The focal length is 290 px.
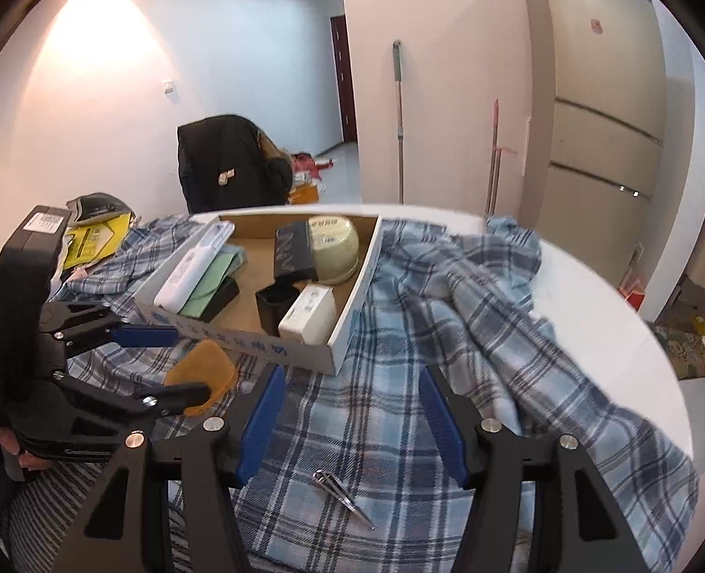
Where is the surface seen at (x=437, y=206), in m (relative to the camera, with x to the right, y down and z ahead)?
(0.489, -0.459, 1.539)

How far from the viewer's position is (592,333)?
214 millimetres

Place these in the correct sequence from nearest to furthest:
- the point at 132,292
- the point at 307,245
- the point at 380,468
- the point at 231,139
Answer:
1. the point at 380,468
2. the point at 307,245
3. the point at 132,292
4. the point at 231,139

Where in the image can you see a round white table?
(605,311)

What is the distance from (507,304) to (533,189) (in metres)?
1.168

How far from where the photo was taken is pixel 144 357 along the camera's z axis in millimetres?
234

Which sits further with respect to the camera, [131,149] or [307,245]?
[131,149]

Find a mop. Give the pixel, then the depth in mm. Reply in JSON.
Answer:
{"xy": [400, 129], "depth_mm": 1340}

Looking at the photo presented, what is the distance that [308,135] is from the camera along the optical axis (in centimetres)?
319.1

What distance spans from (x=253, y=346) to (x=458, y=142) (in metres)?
1.471

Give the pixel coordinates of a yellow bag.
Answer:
(96, 241)

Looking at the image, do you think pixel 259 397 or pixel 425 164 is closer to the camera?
pixel 259 397

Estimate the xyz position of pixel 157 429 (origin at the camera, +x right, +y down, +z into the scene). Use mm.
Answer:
(-162, 117, 173)

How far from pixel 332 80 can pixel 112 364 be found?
4455mm

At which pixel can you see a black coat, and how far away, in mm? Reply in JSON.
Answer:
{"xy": [230, 163], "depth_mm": 1293}

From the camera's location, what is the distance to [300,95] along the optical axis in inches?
111.16

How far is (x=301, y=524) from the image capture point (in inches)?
4.94

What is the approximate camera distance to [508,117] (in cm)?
108.8

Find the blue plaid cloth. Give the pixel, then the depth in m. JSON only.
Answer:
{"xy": [443, 311], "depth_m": 0.228}

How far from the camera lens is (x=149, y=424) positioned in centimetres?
11.4

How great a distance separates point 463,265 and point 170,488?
318 millimetres

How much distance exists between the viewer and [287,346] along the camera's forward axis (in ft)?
0.661
